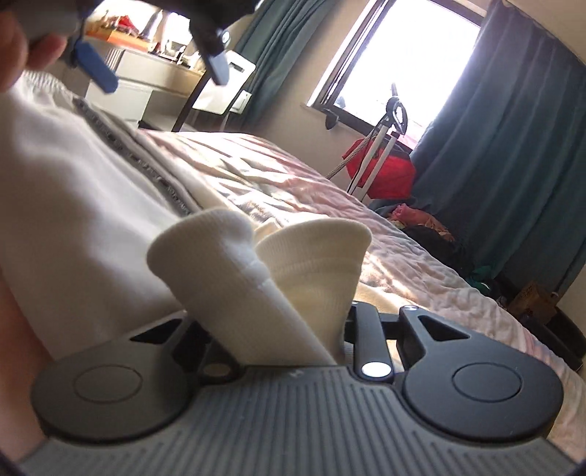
Find out if the point at <216, 361> is farther than 30 mm from the camera
Answer:
yes
What is the Euclidean distance between the point at <441, 96> and the point at <309, 68>?
Answer:
about 949 mm
distance from camera to the point at <102, 101>?
Answer:
about 830 mm
Please tell me the depth of the point at <460, 79> as seen from the camera.
Answer:
about 1297 mm
Depth of the point at <351, 384> from the viewer?
Answer:
about 52 mm
Which is further into the scene, the point at <144, 149> or the point at <309, 68>?
Answer:
the point at <309, 68>
Estimate how far from the lens the point at <441, 96> is.
Answer:
about 1509 mm
